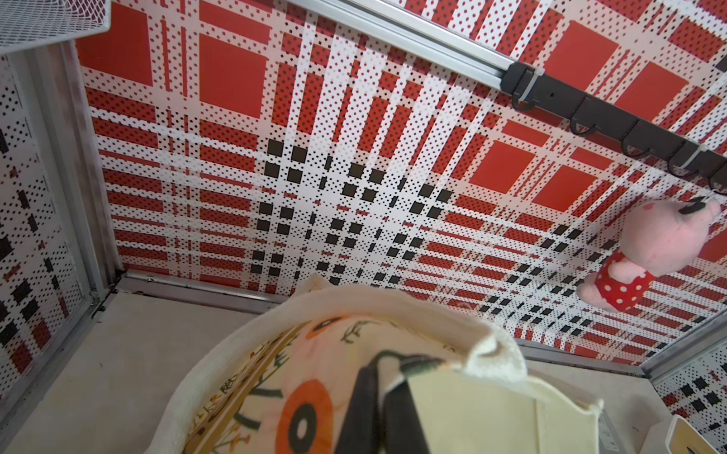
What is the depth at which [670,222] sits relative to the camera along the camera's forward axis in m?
0.390

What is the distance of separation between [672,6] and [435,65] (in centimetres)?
25.0

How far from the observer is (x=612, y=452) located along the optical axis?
20.86 inches

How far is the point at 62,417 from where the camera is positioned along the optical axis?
1.216ft

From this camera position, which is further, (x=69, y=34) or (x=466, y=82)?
(x=466, y=82)

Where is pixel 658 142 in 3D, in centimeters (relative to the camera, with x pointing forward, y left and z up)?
(35.1, -36.3, 9.7)

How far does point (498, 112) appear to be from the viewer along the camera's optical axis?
370 mm

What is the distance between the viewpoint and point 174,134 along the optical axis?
383 millimetres

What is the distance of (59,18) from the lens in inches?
8.67

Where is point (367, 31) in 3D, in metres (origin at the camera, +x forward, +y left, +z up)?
(0.289, -0.005, 0.179)

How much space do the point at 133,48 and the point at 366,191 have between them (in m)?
0.303

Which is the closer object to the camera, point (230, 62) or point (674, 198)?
point (230, 62)

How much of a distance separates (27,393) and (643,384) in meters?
1.139

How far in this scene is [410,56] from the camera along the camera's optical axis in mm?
328

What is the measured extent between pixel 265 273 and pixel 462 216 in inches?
13.97

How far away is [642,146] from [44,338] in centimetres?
81.5

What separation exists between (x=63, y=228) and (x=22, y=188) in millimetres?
82

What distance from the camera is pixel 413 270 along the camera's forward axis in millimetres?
573

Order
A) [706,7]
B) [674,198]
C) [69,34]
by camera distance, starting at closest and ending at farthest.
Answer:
[69,34] < [706,7] < [674,198]

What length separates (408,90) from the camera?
0.352 metres

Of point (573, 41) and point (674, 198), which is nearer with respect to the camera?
point (573, 41)

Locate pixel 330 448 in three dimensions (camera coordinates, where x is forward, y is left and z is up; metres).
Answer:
(0.088, 0.009, -0.057)

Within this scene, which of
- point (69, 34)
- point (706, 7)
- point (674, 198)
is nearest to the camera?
point (69, 34)
